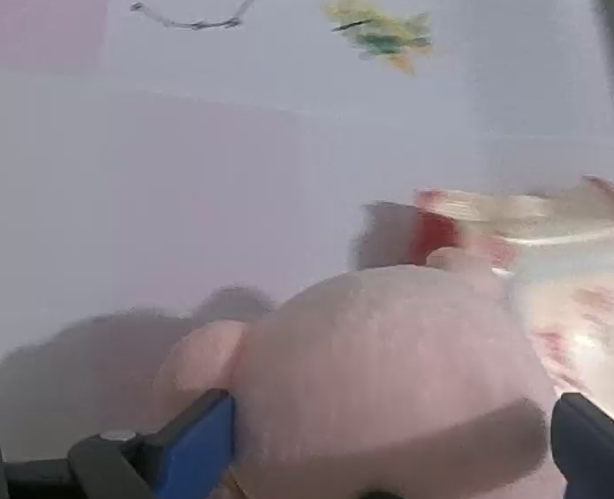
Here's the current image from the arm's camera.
Query: How far away from the viewer does the pale pink printed play mat at (81, 180) sit? A rough figure will do. Answer in a sentence.
Result: Measured from the camera, the pale pink printed play mat at (81, 180) is 0.26 metres away.
Query: How far away from the viewer does point (263, 109) sit? A rough figure will do. Answer in a sentence.
Result: Measured from the camera, point (263, 109) is 0.30 metres away.
Query: How far away from the viewer does point (189, 363) sit? A rough figure will do. Answer in a sentence.
Result: Measured from the camera, point (189, 363) is 0.15 metres away.
Query: How far away from the viewer does point (0, 285) sit? A rough figure will do. Answer in a sentence.
Result: Measured from the camera, point (0, 285) is 0.24 metres away.
Query: How far away from the viewer does point (286, 63) sit? A rough figure will do. Answer in a sentence.
Result: Measured from the camera, point (286, 63) is 0.31 metres away.
